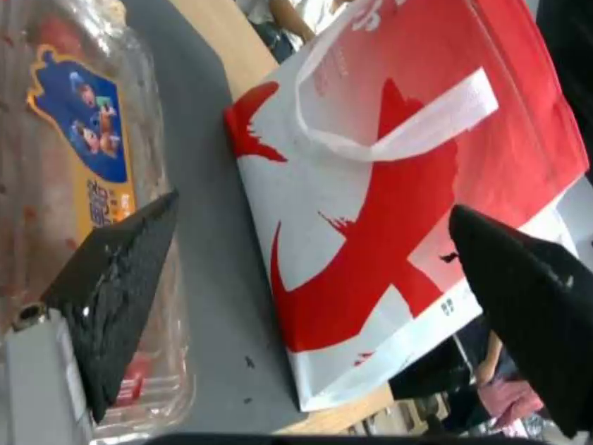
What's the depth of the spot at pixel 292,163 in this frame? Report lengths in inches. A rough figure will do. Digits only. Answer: 14
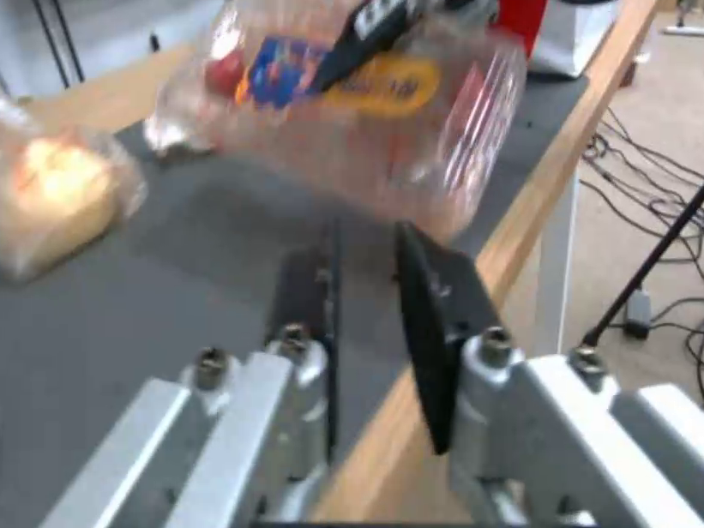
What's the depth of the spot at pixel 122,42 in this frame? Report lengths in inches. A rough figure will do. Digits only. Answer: 103
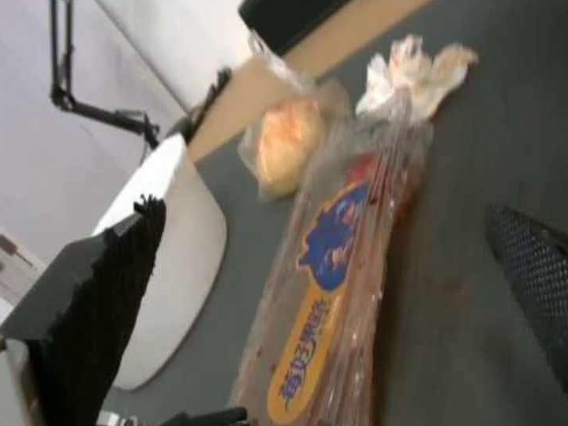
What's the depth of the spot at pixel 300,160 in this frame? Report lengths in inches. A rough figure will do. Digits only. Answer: 14
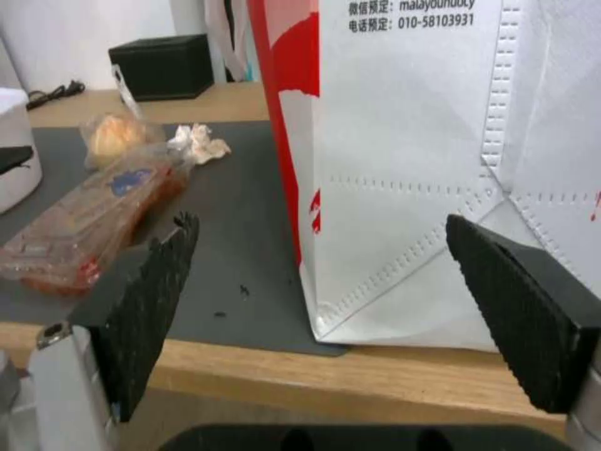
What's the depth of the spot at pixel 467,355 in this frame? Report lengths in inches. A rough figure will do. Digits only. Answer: 8
